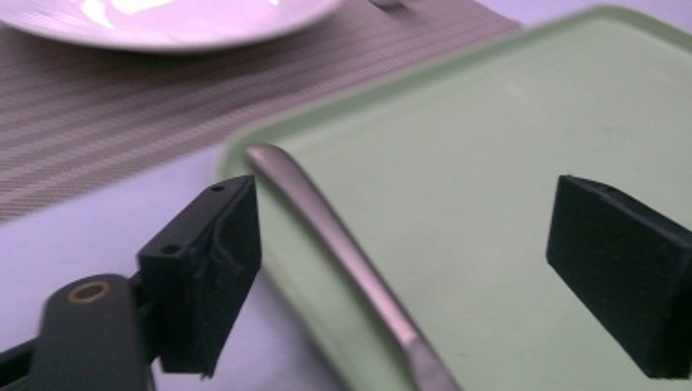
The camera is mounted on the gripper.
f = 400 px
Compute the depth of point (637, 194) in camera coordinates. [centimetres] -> Its depth is about 19 cm.
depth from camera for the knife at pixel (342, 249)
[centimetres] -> About 15 cm from the camera.
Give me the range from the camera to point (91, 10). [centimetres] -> Approximately 24 cm.
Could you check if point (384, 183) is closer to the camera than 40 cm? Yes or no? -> yes
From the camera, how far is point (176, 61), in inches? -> Its depth is about 9 in.
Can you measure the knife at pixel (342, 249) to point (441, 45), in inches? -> ~8 in
